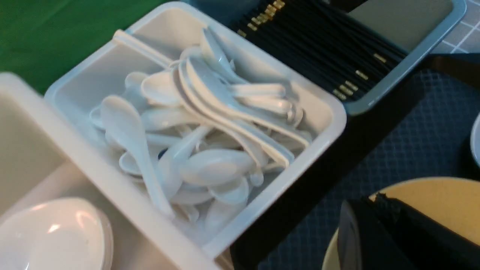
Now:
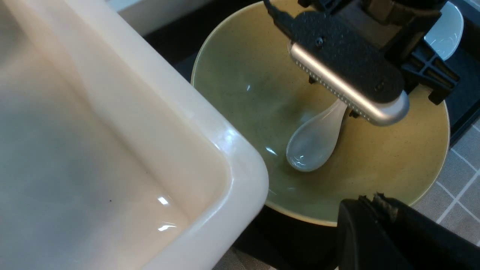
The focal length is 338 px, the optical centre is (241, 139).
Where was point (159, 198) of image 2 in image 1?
out of view
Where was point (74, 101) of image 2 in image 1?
out of view
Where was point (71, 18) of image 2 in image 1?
out of view
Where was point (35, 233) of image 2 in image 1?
out of view
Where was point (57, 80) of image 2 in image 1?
out of view
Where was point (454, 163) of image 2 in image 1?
out of view
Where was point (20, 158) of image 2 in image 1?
out of view
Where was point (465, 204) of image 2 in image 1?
out of view
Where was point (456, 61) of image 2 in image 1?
out of view
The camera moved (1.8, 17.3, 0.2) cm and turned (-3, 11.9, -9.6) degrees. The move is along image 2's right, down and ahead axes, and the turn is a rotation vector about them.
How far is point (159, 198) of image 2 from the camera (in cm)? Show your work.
Same point in image 1: out of view, so can't triangulate
Depth by eye: about 31.5 cm
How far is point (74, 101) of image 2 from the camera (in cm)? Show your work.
Same point in image 1: out of view, so can't triangulate
Depth by eye: about 34.7 cm
